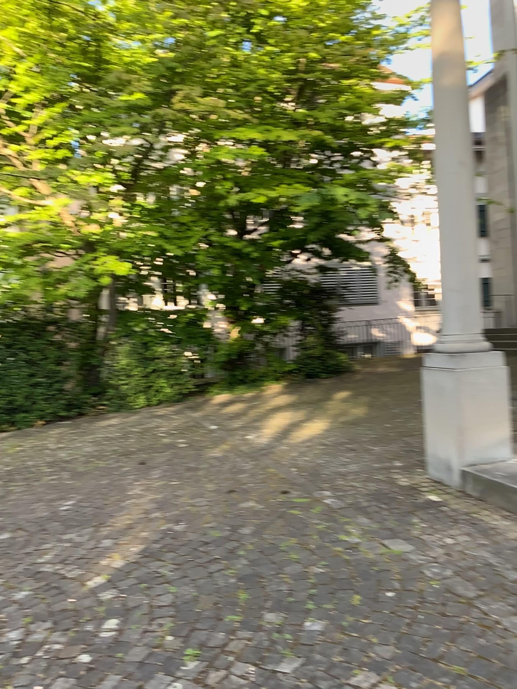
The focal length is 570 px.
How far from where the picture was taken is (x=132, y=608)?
2605 millimetres

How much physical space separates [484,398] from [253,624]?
2362mm

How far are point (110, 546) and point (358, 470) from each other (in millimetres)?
1972

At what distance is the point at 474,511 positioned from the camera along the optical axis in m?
3.41

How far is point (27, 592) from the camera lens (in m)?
2.91

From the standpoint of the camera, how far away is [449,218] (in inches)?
157

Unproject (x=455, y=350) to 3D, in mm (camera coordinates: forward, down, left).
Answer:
(4008, 91, -1384)

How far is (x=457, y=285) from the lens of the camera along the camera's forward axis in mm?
3982

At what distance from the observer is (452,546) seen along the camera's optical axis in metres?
2.93

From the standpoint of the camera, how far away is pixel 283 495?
4.03 m

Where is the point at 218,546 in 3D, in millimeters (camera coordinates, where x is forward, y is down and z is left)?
(3211, 1175, 220)

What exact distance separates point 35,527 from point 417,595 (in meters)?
2.77

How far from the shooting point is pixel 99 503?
14.4 ft

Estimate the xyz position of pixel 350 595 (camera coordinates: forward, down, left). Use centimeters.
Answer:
(252, 114, -41)

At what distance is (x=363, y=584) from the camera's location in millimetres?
2609

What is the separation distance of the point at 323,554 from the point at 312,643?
0.78 m
